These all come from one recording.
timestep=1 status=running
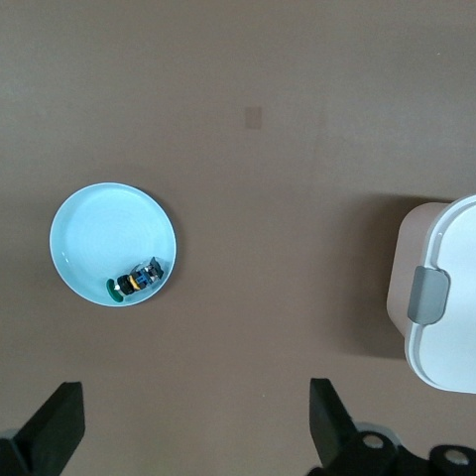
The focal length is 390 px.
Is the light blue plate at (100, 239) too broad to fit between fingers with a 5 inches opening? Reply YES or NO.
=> YES.
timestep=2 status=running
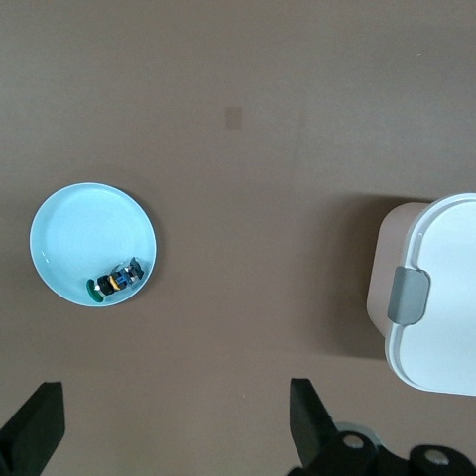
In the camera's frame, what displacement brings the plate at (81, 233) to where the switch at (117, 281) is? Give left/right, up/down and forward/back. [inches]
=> 2.2 right; 2.8 down; 0.5 back
